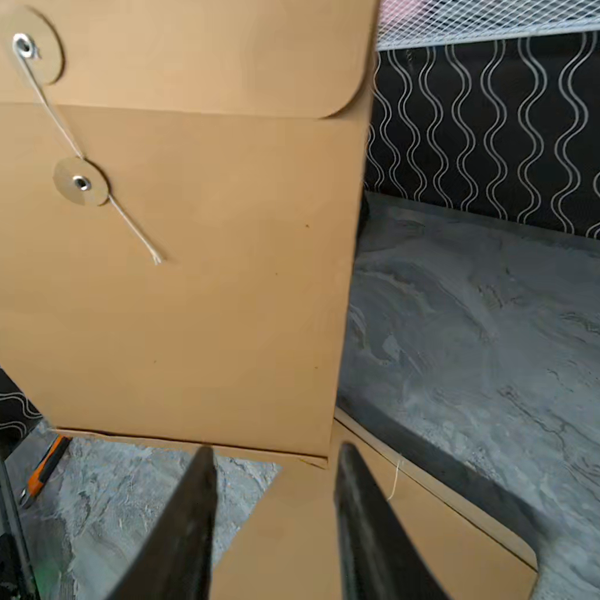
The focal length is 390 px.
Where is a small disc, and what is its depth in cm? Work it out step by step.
Pixel: (79, 180)
Edge pixels: (53, 172), (109, 192)
Span in the image = √((109 − 53)² + (192 − 172)²) = 59 px
Physical span ≈ 2.4 cm
Depth = focal length × physical span / span in the image = 390 × 2.4 / 59 = 15.9 cm
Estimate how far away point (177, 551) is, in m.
0.06
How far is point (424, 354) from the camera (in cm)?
48.5
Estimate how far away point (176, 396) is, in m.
0.26
